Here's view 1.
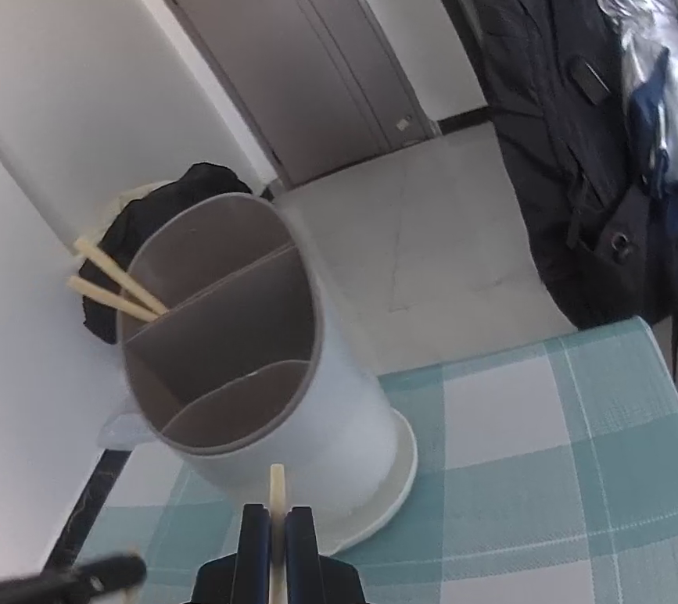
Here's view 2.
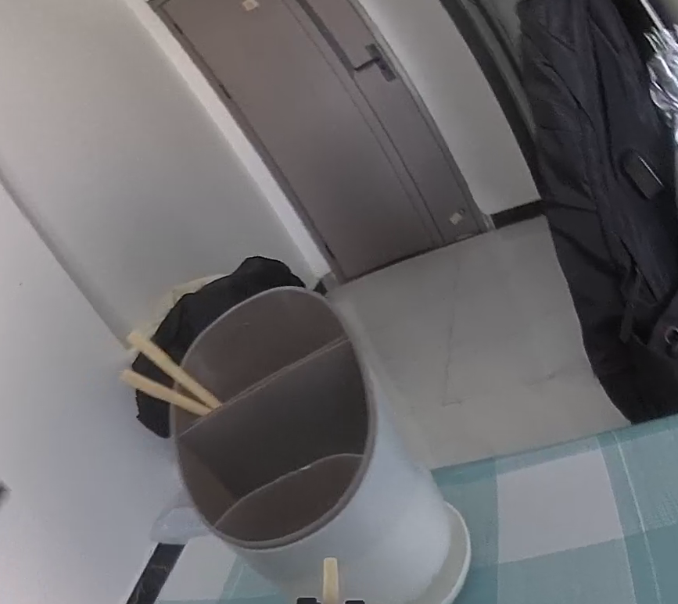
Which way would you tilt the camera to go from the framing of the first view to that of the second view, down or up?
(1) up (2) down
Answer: 1
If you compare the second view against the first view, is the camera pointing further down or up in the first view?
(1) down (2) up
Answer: 1
